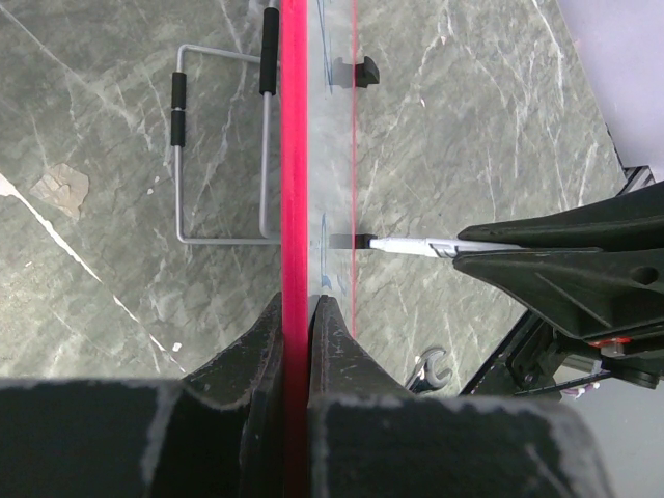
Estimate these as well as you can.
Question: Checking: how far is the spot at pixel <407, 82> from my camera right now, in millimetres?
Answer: Roughly 448 millimetres.

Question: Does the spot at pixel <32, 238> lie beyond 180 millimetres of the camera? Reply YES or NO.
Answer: YES.

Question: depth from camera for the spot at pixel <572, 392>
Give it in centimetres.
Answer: Roughly 59.1 centimetres.

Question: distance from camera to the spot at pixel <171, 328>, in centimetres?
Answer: Roughly 34.6 centimetres.

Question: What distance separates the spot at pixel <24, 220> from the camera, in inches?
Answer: Roughly 11.7 inches.

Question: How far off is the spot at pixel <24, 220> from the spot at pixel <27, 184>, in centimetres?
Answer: Roughly 2.5 centimetres.

